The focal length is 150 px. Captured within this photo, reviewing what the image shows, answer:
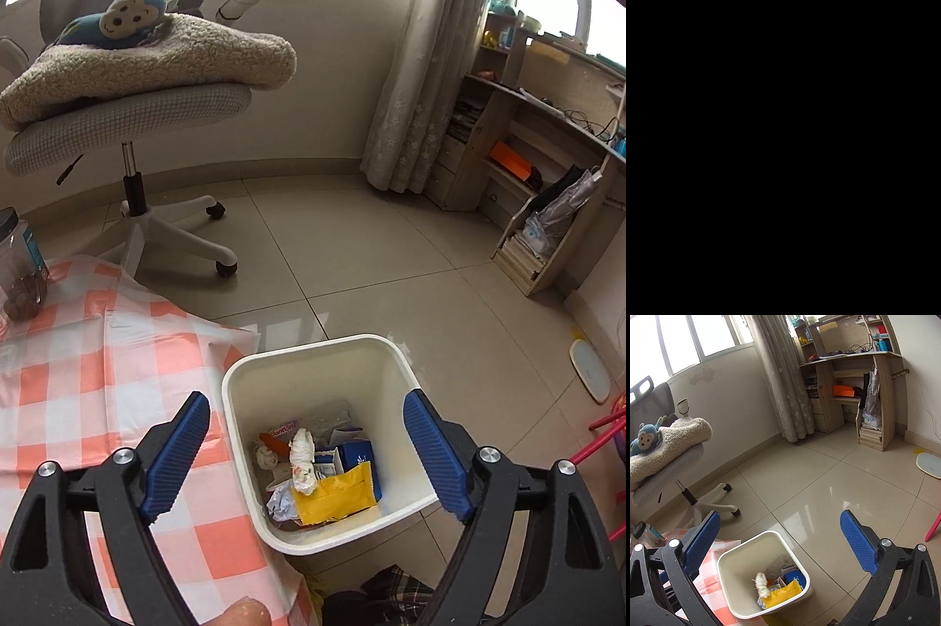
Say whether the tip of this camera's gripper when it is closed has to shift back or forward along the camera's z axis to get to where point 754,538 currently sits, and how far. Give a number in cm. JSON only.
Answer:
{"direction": "forward", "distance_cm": 27.2}

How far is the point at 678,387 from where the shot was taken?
0.864 metres

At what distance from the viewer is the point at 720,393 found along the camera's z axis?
43.00 inches

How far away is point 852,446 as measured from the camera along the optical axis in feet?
3.662

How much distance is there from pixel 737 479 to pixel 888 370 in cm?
151.4

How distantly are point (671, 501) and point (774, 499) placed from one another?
110.9cm

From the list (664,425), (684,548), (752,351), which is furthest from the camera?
(752,351)

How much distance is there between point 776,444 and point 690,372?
114.4 centimetres

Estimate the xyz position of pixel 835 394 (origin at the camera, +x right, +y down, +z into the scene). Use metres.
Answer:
(0.491, -0.742, 1.246)

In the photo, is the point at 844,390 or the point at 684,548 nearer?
the point at 684,548

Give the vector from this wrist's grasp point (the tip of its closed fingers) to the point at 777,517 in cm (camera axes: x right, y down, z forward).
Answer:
(-3.8, 22.3, 65.5)

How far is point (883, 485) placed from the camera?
0.716 meters

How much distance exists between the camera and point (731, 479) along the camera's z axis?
1.259m

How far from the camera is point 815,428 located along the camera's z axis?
147.7 cm

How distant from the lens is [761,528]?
753mm

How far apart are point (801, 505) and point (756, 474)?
0.534 metres

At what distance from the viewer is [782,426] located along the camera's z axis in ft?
4.538

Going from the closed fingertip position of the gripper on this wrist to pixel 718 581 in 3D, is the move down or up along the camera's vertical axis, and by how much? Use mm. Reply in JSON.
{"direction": "down", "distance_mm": 283}

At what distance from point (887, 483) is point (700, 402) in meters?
1.519

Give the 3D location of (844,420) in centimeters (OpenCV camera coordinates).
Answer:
(65.1, -54.8, 147.8)

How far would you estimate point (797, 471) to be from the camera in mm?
1069

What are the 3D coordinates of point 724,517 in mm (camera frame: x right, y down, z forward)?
(-409, 313, 892)

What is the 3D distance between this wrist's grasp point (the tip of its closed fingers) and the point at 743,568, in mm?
442

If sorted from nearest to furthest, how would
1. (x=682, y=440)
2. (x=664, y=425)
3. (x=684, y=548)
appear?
(x=684, y=548)
(x=682, y=440)
(x=664, y=425)

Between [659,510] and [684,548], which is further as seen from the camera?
[659,510]

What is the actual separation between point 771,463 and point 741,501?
42.7 centimetres

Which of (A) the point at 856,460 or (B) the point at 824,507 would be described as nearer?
(B) the point at 824,507
